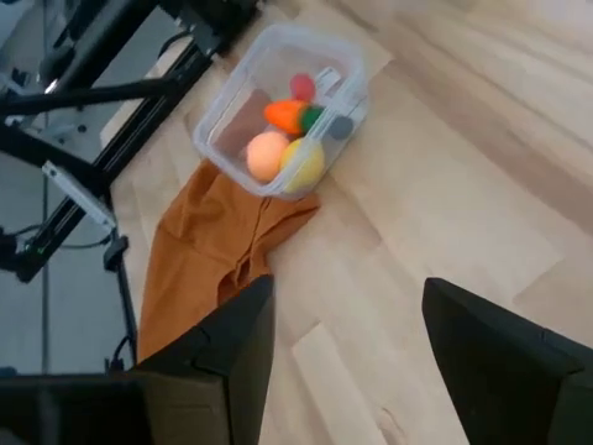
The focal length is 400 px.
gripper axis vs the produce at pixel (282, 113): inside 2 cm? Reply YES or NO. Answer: NO.
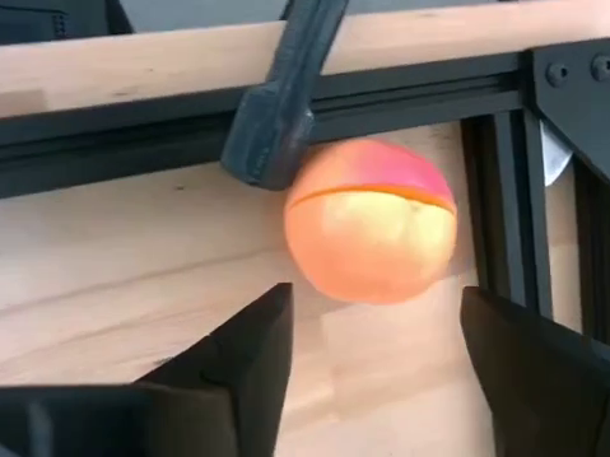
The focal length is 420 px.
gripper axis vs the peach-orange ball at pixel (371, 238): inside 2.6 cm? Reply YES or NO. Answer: YES.
